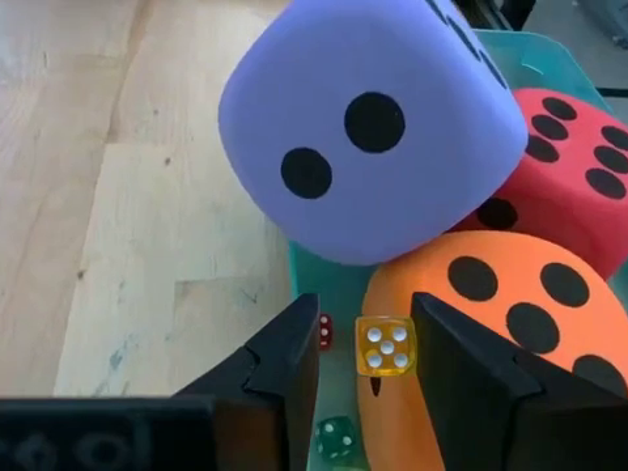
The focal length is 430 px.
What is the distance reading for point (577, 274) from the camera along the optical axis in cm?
14.4

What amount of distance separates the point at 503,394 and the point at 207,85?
0.965 feet

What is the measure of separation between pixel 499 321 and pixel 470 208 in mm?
36

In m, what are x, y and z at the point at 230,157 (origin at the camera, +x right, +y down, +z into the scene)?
(-0.028, -0.026, 0.144)

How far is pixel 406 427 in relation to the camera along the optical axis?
0.127m

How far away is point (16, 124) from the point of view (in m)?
0.262

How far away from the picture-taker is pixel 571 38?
2.139 meters

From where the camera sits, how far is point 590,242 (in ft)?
0.532

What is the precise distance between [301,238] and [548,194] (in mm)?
99

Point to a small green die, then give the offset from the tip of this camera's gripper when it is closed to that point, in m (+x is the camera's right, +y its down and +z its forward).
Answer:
(334, 438), offset (-0.004, 0.065, 0.067)

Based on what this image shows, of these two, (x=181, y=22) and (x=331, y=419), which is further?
(x=181, y=22)

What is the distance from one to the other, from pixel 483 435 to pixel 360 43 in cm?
9.3

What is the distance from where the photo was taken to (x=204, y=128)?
0.918 feet

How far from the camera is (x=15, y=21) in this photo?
32.0 cm

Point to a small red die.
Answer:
(323,332)

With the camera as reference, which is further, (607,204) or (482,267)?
(607,204)

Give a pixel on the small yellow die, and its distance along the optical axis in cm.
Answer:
[385, 347], 10.0 cm

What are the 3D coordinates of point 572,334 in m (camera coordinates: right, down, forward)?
(0.081, 0.031, 0.131)

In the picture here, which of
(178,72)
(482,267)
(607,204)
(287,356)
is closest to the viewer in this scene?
(287,356)

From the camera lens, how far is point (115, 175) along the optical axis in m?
0.249
